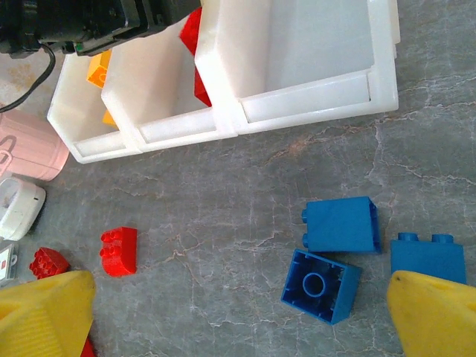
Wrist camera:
<question>For a vector drawn from the blue lego near (x=321, y=285) to the yellow lego near (x=100, y=62) in image coordinates, does its horizontal component point right or left?</question>
<answer>left</answer>
<question>After the wrist spins the camera 360 degrees about its viewing axis, where does the yellow lego near (x=100, y=62) appear, right or left?</question>
<answer>left</answer>
<question>Reading the picture as a north-up map, is the red lego near (x=120, y=241) further north than the yellow lego near (x=100, y=62)?</question>
<answer>no</answer>
<question>If the red lego near (x=120, y=241) were slid sideways to the nearer side edge of the photo, which edge would it reach, left or right?</question>
<answer>left</answer>
<question>Would the blue lego near (x=321, y=285) need a longer hook than the yellow lego near (x=100, y=62) to pull it in to the camera?</question>
<answer>no</answer>
<question>One person says the red lego near (x=120, y=241) is left of the blue lego near (x=321, y=285) in the camera view; another says right. Which word did the mistaken person use: right or left?</question>
<answer>right</answer>
